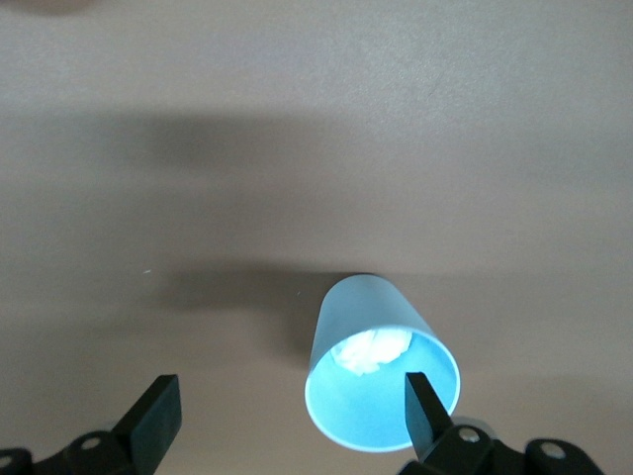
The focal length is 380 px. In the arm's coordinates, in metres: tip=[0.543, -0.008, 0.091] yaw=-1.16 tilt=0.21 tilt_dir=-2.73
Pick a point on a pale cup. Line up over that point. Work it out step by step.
Pale cup: at (381, 381)
Going straight down, the gripper lands at: (301, 281)
Gap right in the picture ~ 0.050 m
Gap up in the picture ~ -0.049 m
Picture right, in the arm's axes = (cos(yaw), sin(yaw)) = (cos(-1.16), sin(-1.16)) = (0.399, -0.917)
Picture up, in the arm's axes = (-sin(yaw), cos(yaw)) = (0.917, 0.399)
Move = gap right * picture right + gap up * picture up = 0.050 * (0.399, -0.917) + (-0.049) * (0.917, 0.399) = (-0.025, -0.065) m
New position = tip + move = (0.543, -0.008) + (-0.025, -0.065) = (0.518, -0.073) m
Distance to move = sqrt((-0.025)**2 + (-0.065)**2) = 0.070 m
Lined up before moving (within 0.02 m)? 0.070 >= 0.02, so no
